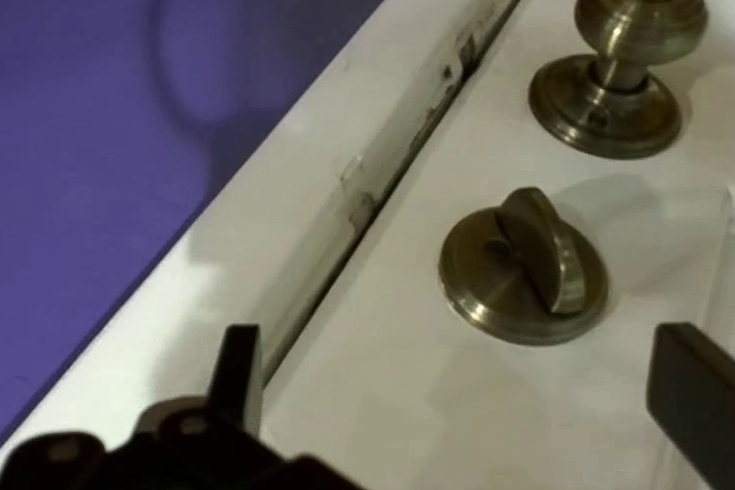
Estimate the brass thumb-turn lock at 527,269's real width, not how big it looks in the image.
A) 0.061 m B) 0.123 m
A)
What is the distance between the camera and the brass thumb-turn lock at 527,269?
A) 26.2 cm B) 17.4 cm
A)
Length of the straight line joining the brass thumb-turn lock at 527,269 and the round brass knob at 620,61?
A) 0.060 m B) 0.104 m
B)
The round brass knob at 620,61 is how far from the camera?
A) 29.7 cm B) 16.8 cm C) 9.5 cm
A)
